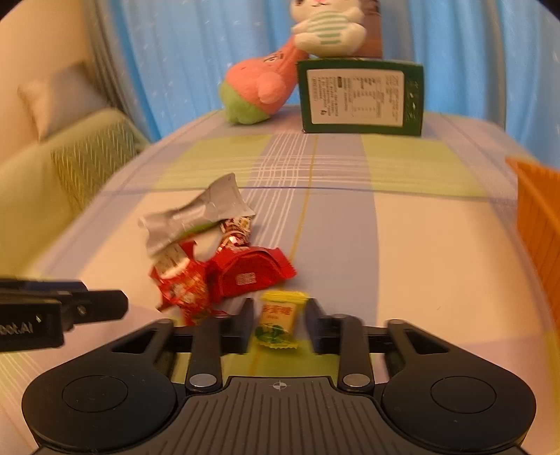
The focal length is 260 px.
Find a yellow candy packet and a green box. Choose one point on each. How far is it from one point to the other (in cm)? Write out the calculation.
Yellow candy packet: at (275, 329), depth ≈ 15.0 cm
Green box: at (347, 95), depth ≈ 35.6 cm
Difference across the image ≈ 30.2 cm
Depth difference = 35.6 - 15.0 = 20.6 cm
Total distance = sqrt(difference across the image^2 + depth difference^2) = sqrt(30.2^2 + 20.6^2) = 36.6 cm
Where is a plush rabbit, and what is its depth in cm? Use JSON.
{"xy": [327, 29], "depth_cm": 31.0}
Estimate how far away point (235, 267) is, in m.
0.182
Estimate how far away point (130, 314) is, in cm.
18.6
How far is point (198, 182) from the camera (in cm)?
33.2
